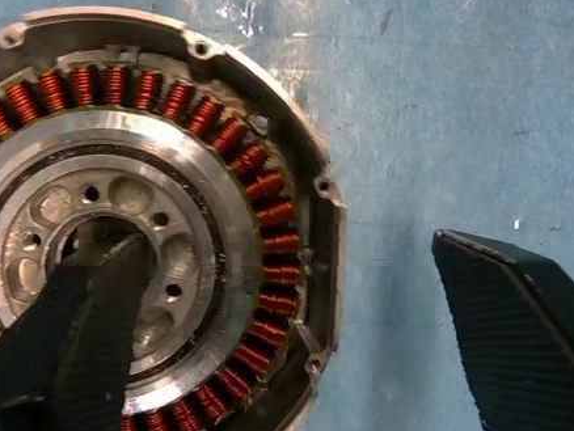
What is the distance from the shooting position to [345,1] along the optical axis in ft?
0.426

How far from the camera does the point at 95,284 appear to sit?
0.074 m

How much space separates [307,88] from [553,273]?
0.074 meters

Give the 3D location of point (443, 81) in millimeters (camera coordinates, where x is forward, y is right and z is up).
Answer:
(134, 40, 34)

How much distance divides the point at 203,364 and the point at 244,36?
0.080 meters

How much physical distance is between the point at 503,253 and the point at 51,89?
0.089 m

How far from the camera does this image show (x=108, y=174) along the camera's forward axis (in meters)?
0.103

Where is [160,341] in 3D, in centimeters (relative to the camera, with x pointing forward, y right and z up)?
(10.7, -2.7, -2.6)

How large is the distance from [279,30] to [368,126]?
3.3cm

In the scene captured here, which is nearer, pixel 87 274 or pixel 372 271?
pixel 87 274

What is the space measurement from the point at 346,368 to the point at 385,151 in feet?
0.190

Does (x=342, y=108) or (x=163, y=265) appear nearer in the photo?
(x=163, y=265)

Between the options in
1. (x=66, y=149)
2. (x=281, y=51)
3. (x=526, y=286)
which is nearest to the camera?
(x=526, y=286)

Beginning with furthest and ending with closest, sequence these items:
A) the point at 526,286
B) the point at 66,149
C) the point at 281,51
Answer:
the point at 281,51 → the point at 66,149 → the point at 526,286

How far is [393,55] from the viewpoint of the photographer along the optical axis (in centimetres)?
13.2

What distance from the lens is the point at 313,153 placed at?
0.103 m

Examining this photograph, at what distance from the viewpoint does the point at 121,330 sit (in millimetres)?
86

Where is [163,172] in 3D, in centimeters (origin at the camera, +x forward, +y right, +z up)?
(10.3, -2.5, 0.9)

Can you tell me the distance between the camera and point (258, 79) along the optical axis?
3.98 inches

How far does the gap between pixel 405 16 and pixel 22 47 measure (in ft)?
0.297

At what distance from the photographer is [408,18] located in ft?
0.431

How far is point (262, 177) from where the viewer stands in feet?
0.351

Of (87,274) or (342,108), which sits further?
(342,108)
